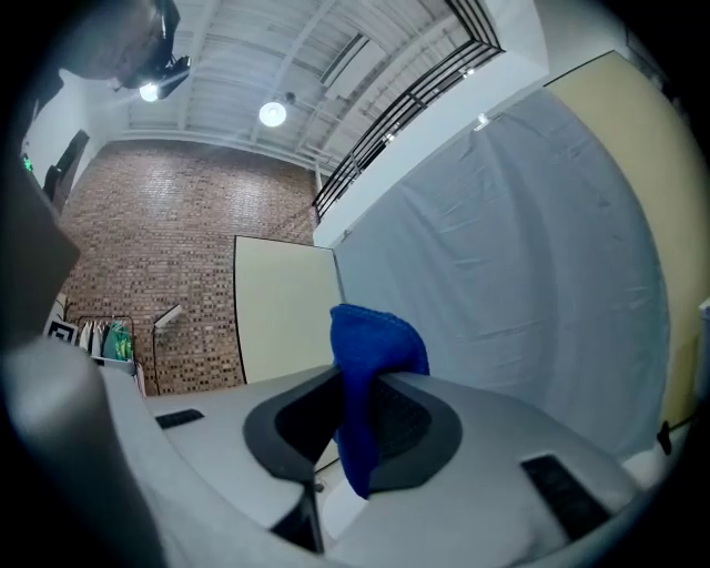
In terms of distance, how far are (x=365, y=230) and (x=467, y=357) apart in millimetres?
1005

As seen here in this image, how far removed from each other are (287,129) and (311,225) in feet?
8.587

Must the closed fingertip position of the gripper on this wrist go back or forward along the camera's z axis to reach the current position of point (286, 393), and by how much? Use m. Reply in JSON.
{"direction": "back", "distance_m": 0.045}

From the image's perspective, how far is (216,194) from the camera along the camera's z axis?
234.5 centimetres

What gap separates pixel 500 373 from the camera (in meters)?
0.520

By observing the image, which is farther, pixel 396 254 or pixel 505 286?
pixel 396 254

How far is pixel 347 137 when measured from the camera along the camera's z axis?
3502 millimetres

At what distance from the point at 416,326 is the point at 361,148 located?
115.29 inches

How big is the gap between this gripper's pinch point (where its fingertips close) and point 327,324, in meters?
1.262

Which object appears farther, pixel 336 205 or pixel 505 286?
pixel 336 205

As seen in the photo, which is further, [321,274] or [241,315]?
[321,274]

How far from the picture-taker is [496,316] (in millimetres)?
561

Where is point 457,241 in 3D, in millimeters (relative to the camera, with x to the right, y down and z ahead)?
(463, -176, 691)

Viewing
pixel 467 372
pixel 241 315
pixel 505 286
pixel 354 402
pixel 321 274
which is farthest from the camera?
pixel 321 274

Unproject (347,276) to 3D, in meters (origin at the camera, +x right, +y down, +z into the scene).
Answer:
(-0.074, -0.022, 1.366)

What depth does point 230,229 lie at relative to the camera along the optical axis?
7.831ft

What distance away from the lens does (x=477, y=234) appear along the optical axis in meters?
0.623

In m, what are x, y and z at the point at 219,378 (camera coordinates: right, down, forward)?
(-1.855, 1.341, 1.675)

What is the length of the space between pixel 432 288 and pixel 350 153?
2.936 meters

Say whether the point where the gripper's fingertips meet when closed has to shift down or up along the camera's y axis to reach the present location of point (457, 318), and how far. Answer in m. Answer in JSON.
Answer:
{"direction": "down", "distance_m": 0.128}

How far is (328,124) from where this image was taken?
3.199 m

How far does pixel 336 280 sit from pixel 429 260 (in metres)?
0.910

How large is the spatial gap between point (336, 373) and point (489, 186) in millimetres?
886

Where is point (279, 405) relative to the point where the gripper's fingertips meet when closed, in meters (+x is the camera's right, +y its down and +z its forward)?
(-0.023, -0.004, -0.054)

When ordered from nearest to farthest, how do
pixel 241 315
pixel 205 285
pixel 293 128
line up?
pixel 241 315 → pixel 205 285 → pixel 293 128

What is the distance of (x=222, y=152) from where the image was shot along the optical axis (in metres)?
2.565

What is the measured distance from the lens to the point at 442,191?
73.7 cm
